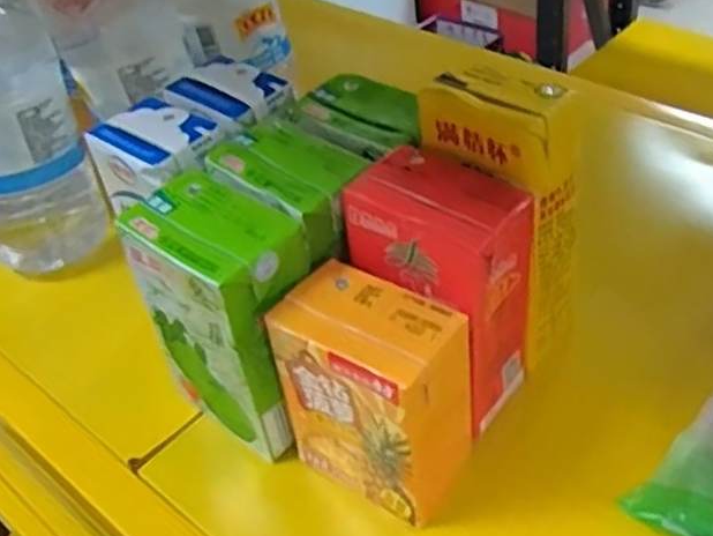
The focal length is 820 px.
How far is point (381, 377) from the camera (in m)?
0.30
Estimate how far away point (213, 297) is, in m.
0.32
